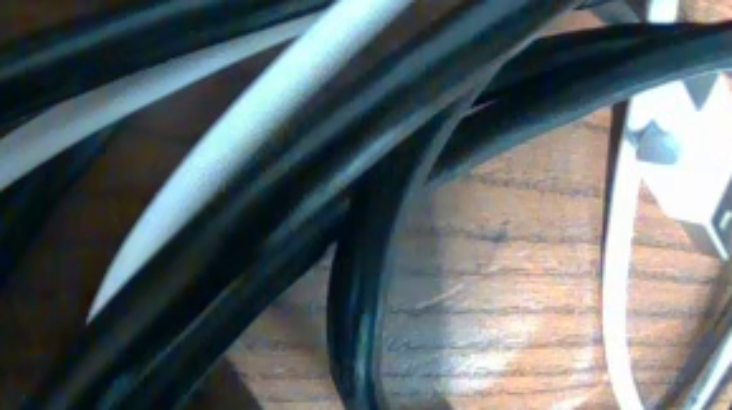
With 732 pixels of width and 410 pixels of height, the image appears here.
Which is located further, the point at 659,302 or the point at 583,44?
the point at 659,302

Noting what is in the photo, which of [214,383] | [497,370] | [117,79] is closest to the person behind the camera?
[117,79]

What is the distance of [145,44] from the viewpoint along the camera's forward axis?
0.062 m

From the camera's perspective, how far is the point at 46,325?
0.071m

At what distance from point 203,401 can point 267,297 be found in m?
0.017

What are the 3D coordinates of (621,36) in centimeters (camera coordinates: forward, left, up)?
(8.7, -2.7, 1.7)

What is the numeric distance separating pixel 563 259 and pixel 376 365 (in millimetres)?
33

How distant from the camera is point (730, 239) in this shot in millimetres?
123

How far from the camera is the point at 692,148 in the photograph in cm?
10.9

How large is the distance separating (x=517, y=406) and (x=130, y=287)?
65 mm

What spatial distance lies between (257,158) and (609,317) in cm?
6.7

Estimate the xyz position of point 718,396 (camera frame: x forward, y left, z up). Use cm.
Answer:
(13.8, -6.0, -3.2)

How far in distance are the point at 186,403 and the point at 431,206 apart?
0.033 meters

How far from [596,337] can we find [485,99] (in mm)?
49

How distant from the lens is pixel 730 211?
0.120 meters

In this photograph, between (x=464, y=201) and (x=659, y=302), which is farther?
(x=659, y=302)

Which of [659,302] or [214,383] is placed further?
[659,302]

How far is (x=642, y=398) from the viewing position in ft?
0.416

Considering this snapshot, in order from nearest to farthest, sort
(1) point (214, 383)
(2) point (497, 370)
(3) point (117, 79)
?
(3) point (117, 79) < (1) point (214, 383) < (2) point (497, 370)

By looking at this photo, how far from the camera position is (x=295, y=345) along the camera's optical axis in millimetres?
87

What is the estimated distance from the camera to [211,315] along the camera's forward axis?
0.071m

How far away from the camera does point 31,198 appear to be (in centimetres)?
6.3

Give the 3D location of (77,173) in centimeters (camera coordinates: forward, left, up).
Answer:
(6.4, 2.3, 0.2)
